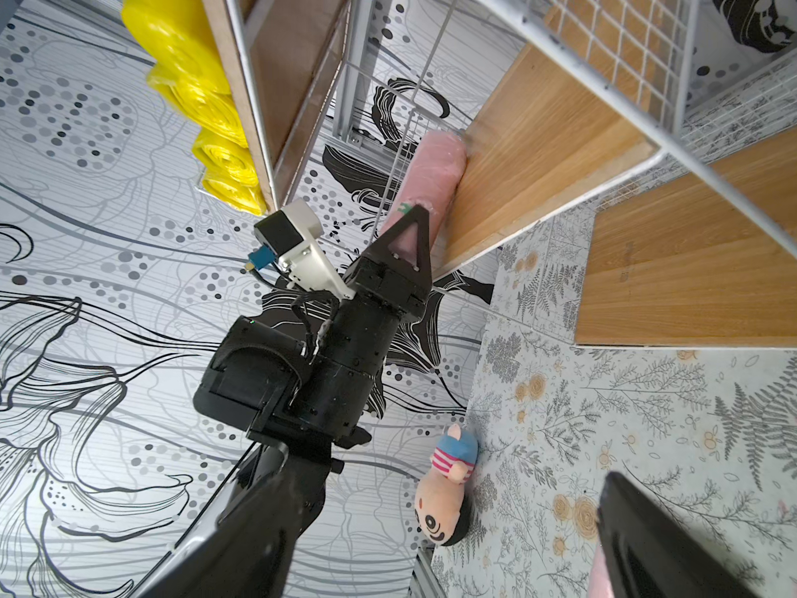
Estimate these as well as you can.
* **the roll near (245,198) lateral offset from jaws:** Left: 7.3 inches.
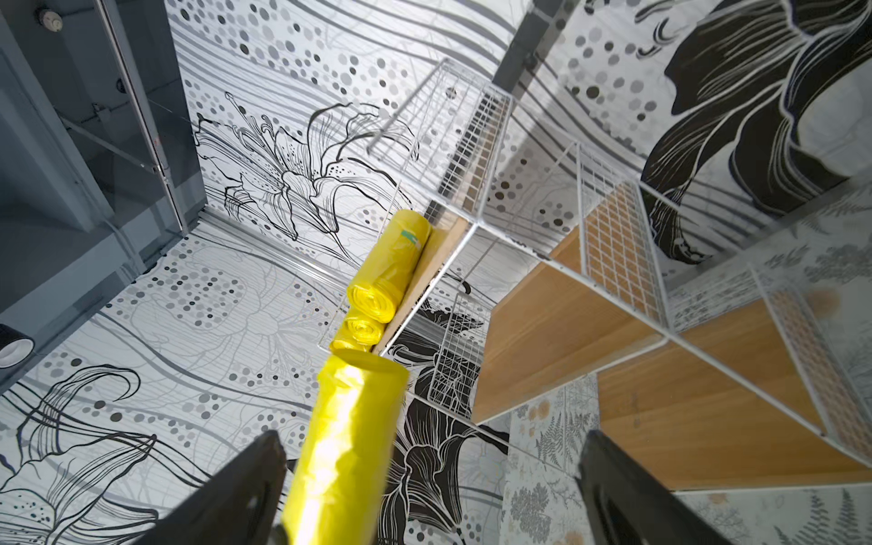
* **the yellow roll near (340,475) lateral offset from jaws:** Left: 1.7 inches.
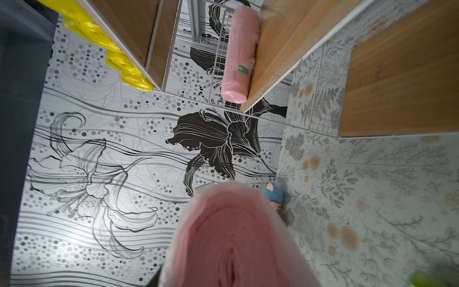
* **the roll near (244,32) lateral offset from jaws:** Right: 1.0 inches.
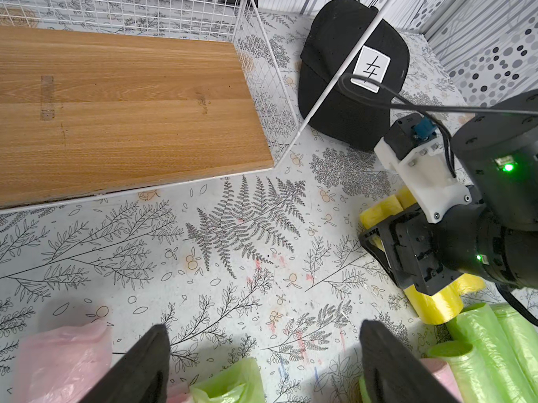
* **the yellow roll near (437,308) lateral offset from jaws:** Right: 7.4 inches.
